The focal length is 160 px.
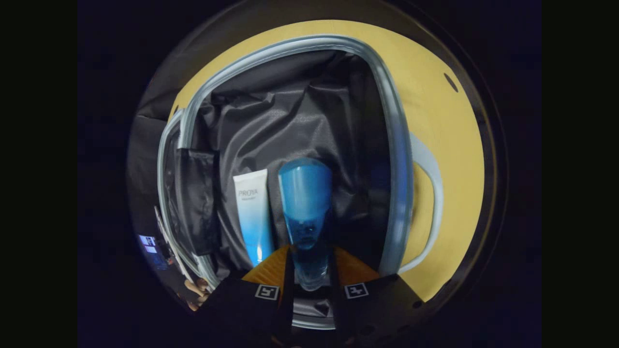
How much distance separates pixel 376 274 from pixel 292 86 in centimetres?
23.0

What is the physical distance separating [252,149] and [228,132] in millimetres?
53

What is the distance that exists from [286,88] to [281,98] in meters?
0.02

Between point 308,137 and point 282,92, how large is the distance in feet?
0.27

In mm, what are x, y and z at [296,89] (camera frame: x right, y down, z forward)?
(-14, -137, 158)

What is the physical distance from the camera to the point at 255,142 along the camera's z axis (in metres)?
0.17

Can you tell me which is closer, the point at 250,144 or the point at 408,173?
the point at 408,173

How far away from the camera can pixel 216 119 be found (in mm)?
182

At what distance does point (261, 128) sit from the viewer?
16.8 centimetres

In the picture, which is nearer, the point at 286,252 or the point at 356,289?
the point at 356,289

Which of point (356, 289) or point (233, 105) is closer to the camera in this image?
point (356, 289)

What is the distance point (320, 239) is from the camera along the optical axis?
13.0 centimetres

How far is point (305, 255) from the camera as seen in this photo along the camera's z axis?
0.418ft

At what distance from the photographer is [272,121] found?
165mm

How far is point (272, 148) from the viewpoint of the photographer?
165mm

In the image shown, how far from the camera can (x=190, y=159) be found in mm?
163

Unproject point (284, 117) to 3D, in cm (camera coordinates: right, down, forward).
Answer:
(-2.7, -9.2, 16.3)

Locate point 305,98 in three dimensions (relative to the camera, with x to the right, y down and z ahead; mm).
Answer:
(-2, -118, 158)

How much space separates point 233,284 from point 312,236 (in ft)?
0.26

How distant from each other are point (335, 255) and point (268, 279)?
0.06 m

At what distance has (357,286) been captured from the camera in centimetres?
7.3
